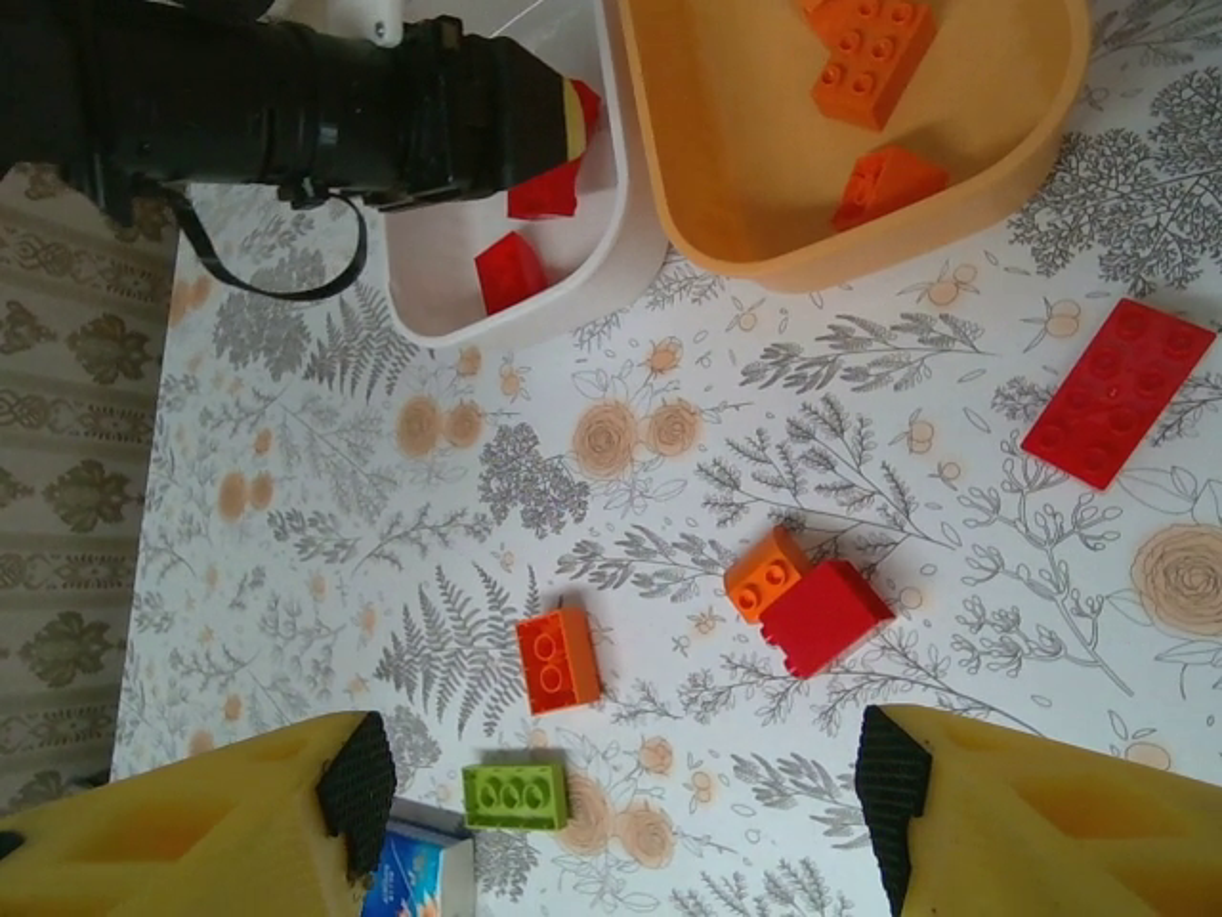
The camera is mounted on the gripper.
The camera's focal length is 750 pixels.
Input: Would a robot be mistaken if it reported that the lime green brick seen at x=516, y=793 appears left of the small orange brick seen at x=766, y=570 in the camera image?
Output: no
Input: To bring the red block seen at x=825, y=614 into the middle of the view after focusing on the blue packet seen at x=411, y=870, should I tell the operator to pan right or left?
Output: right
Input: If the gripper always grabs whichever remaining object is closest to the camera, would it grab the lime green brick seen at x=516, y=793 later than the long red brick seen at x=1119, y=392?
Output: yes
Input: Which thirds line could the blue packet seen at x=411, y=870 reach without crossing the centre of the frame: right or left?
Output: left
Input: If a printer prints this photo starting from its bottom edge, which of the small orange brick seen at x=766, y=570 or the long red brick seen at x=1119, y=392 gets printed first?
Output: the small orange brick
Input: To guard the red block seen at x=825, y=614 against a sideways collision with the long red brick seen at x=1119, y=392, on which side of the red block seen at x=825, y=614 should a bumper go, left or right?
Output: right
